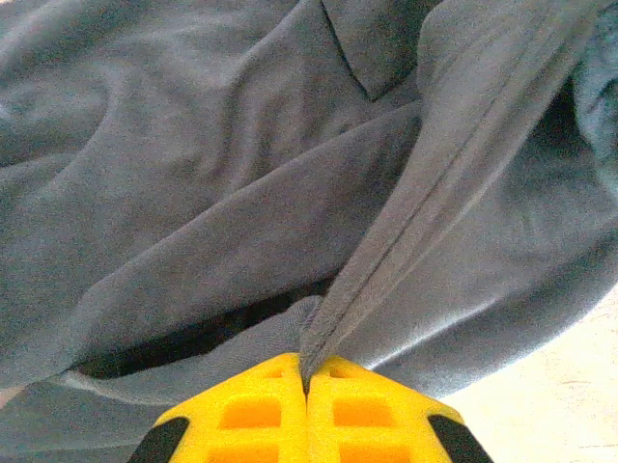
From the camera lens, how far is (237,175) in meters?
0.167

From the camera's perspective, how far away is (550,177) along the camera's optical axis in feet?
0.571

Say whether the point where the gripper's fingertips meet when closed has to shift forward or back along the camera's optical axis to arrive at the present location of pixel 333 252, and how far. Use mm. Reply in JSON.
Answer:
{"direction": "forward", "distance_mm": 69}

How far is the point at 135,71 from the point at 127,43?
0.014 metres

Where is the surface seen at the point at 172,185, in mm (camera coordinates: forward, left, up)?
(163, 57, 20)

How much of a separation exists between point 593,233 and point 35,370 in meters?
0.246

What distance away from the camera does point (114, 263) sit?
0.160 metres

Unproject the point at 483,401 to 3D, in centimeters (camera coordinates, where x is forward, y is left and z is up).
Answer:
(20.7, -9.9, -9.3)

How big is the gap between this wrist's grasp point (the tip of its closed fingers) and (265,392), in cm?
2.4

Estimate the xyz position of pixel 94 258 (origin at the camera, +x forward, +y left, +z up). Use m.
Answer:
(0.159, 0.088, -0.011)

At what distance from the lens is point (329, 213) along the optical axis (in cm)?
16.2

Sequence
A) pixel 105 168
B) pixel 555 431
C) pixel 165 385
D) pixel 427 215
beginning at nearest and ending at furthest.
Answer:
pixel 427 215 → pixel 165 385 → pixel 105 168 → pixel 555 431

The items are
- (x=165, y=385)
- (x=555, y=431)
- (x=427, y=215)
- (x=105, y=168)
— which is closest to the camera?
(x=427, y=215)

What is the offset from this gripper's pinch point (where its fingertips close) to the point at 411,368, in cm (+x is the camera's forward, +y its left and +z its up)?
(6.9, -4.6, -2.3)

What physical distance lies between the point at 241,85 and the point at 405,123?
75mm

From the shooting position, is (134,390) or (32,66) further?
(32,66)

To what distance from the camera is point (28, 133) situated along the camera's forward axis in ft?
0.522

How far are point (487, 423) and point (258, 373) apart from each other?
0.610ft

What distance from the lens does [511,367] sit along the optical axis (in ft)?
0.693

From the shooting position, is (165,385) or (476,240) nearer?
(165,385)

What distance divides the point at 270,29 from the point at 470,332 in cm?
17.0

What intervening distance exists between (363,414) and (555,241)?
151 mm

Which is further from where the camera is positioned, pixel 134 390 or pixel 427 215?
pixel 134 390

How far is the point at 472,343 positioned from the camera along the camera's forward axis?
0.169 m

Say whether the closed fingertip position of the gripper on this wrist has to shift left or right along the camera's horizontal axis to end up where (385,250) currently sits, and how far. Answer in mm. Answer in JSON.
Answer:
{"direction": "right", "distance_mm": 18}

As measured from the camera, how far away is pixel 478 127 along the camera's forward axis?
0.093 meters

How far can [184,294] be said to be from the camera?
0.150 metres
